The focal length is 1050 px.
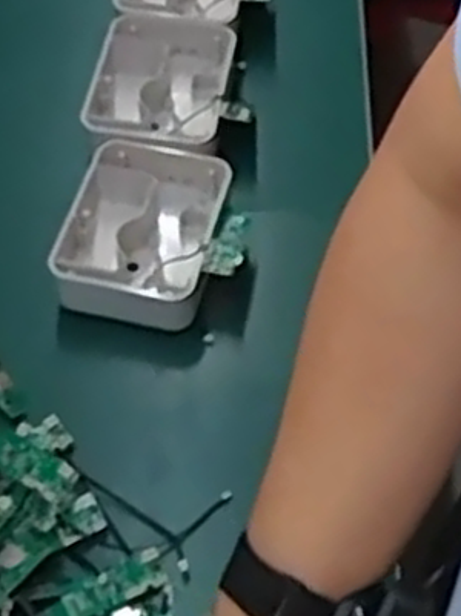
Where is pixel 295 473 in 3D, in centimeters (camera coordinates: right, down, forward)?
(2.8, 7.0, 44.2)

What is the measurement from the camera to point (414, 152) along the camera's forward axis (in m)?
0.40

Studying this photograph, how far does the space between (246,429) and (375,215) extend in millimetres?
322

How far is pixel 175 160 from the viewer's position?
2.502ft

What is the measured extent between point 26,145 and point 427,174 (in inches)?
30.40

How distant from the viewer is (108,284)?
694 millimetres

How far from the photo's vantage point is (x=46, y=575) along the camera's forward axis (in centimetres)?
61.9

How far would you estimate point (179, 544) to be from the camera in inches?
24.69

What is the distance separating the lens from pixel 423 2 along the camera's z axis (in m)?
1.18

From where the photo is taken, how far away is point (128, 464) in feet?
2.23

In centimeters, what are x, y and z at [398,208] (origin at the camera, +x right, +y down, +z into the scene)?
(6.5, -3.9, 40.4)

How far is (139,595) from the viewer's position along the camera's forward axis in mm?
603

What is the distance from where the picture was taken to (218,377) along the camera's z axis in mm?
709

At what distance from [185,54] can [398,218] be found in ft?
1.51

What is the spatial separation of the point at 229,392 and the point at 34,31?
0.55 metres

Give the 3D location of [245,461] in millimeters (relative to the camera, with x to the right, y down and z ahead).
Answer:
(10, 102, 696)

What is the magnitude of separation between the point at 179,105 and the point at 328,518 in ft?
1.43
